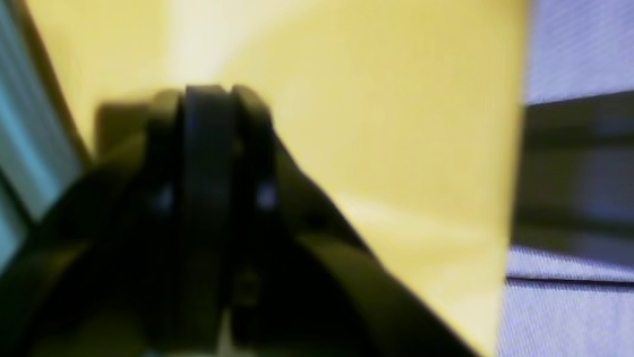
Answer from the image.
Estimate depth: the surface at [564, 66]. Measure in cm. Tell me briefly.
Relative to the camera, the surface at [564, 66] sits at a depth of 106.1 cm.
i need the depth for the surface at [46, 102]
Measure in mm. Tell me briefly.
Measured from the camera, the surface at [46, 102] is 111 mm away.
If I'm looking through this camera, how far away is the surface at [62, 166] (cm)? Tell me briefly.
The z-distance from the camera to the surface at [62, 166] is 11.1 cm.
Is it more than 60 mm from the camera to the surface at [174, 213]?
yep
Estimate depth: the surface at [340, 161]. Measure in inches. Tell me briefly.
The surface at [340, 161] lies at roughly 5.2 in from the camera.
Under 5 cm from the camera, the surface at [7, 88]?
nope
